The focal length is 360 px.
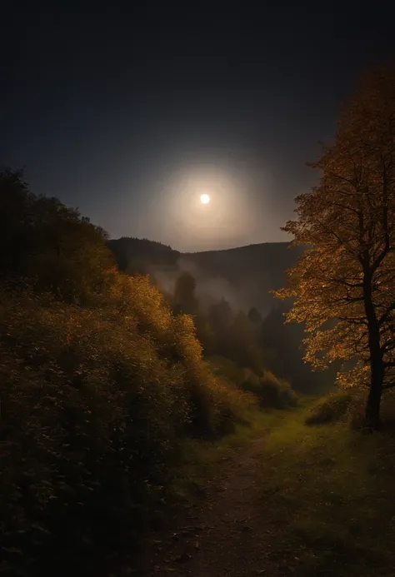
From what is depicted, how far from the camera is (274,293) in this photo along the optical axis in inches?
727

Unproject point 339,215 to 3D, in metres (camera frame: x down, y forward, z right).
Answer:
(-3.29, 16.17, 6.37)

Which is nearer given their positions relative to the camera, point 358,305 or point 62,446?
point 62,446

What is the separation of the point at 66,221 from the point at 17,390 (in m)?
23.0

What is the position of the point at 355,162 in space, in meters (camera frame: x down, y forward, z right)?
(-5.48, 15.71, 6.87)

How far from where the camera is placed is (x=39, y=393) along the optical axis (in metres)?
9.50

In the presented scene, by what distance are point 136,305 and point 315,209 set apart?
58.7 feet

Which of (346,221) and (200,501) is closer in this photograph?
(200,501)

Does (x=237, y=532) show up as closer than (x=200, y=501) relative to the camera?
Yes

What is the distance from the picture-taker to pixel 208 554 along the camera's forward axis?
9258mm

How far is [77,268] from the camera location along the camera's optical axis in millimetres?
26734

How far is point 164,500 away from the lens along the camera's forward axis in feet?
37.7

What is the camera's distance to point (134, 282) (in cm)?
3759

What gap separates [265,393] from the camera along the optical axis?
2265 inches

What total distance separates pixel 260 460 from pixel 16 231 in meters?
21.0

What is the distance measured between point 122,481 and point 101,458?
984mm

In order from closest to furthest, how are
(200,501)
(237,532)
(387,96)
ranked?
(237,532) < (200,501) < (387,96)

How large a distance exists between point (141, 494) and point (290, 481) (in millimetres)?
5665

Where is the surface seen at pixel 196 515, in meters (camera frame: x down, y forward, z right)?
(7.23, 11.47, -0.04)

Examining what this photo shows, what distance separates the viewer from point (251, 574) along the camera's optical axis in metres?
8.30

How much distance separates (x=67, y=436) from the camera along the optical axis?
9.59 m

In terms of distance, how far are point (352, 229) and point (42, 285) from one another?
736 inches

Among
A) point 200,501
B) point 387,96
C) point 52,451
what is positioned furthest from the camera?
point 387,96
